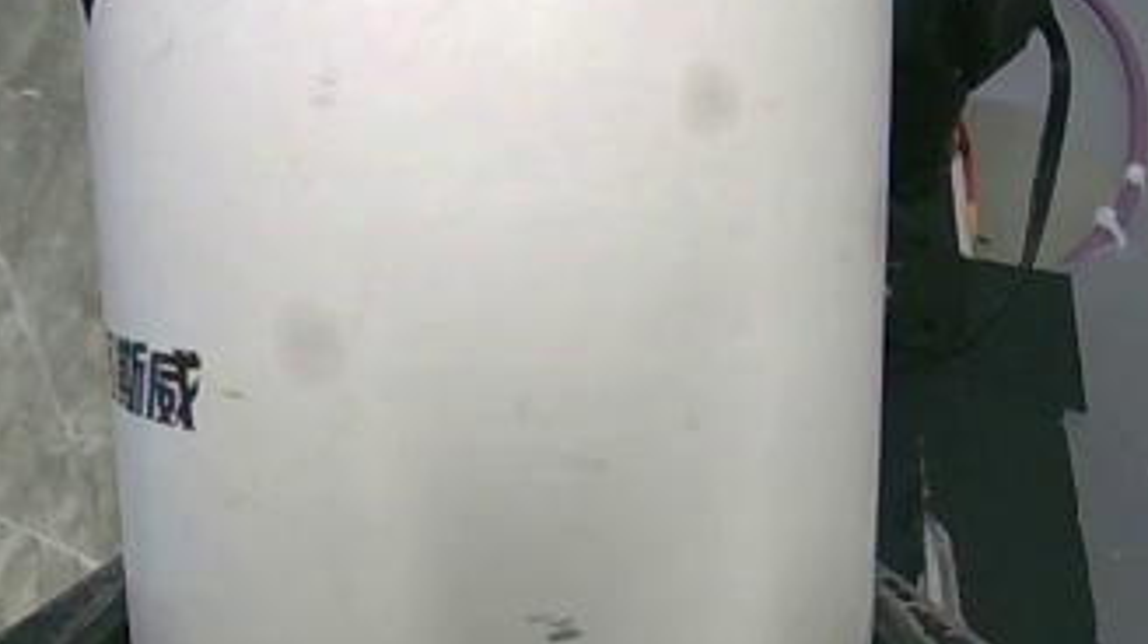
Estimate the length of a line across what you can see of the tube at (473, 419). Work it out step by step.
Actual size ~ 5.7 cm
Opposite edges: (117, 452), (880, 382)
Size in the image = sqrt((880 - 117)**2 + (452 - 382)**2) = 766 px
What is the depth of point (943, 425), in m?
0.469
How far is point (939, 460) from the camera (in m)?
0.460
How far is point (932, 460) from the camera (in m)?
0.459
